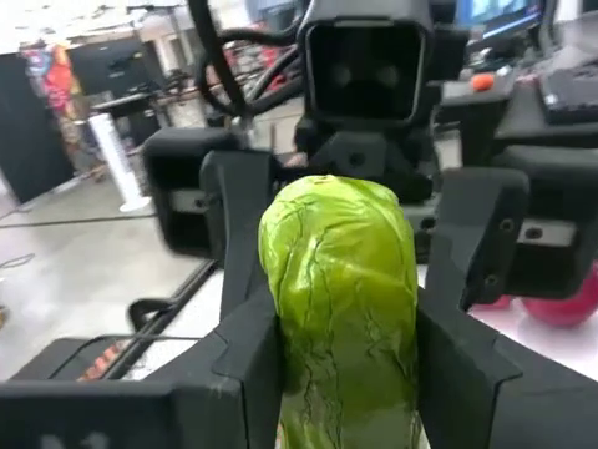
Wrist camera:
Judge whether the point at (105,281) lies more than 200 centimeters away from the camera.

Yes.

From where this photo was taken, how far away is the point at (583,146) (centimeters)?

Its depth is about 78.5 centimeters.

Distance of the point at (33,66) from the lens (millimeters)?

The point at (33,66) sits about 4432 millimeters away.

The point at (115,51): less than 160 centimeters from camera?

No.

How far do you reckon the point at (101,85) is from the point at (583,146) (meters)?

That's roughly 3.861 meters.

